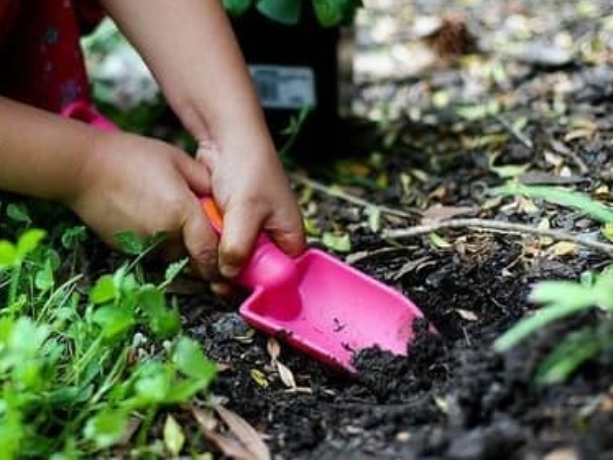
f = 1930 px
Let me know the depth of the twig at (344, 196). (in meters) Answer in a sentence.
Answer: The distance between the lens and the twig at (344, 196) is 1.26 m.
Estimate, in the real 3D scene, the distance from the pink trowel at (309, 293) to the plant tag at (285, 86). (in meters) Answer in a sentence.
Answer: The distance separating the pink trowel at (309, 293) and the plant tag at (285, 86) is roughly 0.25 m.
Which is the more distant of the plant leaf at (534, 324) and the black plastic pot? Answer in a sentence.
Answer: Of the plant leaf at (534, 324) and the black plastic pot, the camera is farther from the black plastic pot.
